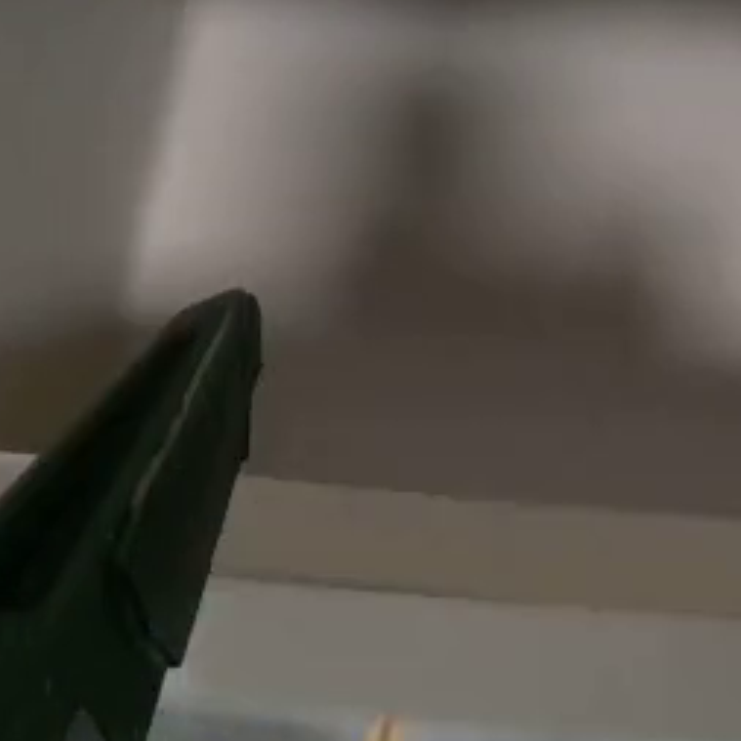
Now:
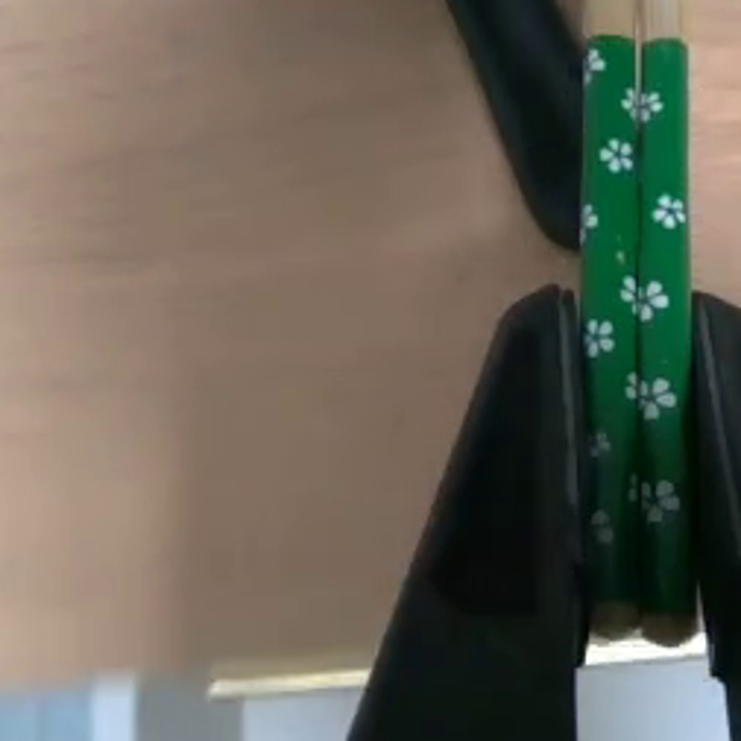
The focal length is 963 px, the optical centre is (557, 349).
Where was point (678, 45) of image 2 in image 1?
out of view
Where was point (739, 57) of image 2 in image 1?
out of view
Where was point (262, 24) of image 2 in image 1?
out of view
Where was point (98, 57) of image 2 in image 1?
out of view
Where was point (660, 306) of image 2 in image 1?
moved
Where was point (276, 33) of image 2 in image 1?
out of view
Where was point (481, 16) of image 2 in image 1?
out of view
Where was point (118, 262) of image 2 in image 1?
out of view
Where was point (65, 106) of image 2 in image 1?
out of view
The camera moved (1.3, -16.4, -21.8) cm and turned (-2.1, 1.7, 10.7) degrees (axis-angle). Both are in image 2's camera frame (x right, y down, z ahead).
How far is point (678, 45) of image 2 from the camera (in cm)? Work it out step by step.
In image 1: out of view, so can't triangulate
Depth by eye ≈ 13.9 cm
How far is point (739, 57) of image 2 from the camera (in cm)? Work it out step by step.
In image 1: out of view, so can't triangulate
Depth by eye ≈ 17.0 cm
